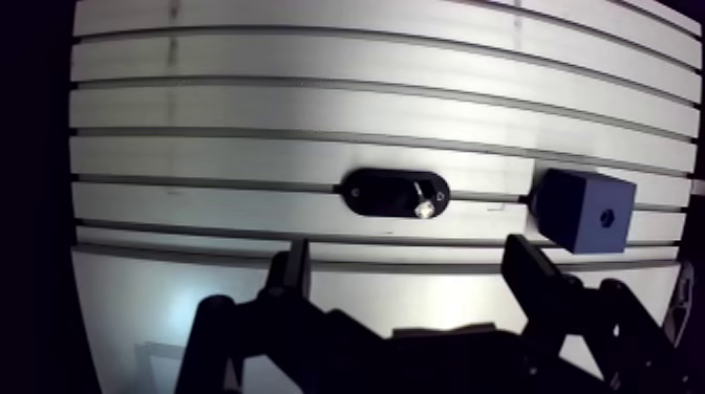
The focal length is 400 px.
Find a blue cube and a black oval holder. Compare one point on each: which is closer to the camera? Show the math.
Blue cube: pixel (582, 210), depth ≈ 33.1 cm
Black oval holder: pixel (396, 192), depth ≈ 37.5 cm
Comparison: 33.1 < 37.5
Answer: blue cube
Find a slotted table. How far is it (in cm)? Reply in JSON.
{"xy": [262, 104], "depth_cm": 36.5}
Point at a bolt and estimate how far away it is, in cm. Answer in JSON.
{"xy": [424, 210], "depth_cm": 36.9}
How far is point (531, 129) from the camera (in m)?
0.382
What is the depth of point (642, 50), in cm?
37.1
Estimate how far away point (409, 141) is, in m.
0.386
